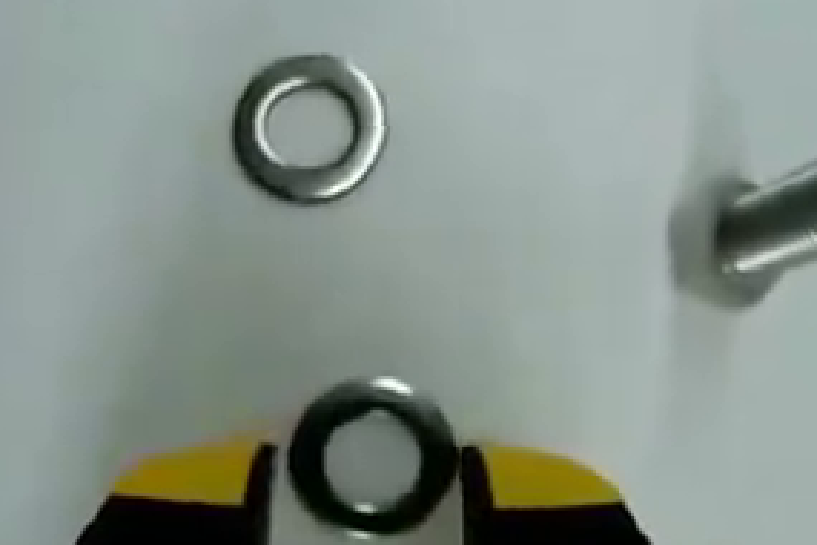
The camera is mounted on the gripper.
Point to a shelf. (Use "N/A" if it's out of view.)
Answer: N/A
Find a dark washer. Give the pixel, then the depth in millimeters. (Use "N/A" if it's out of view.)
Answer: (x=371, y=400), 124 mm
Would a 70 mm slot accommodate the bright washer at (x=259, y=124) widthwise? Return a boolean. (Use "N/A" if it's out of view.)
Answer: true
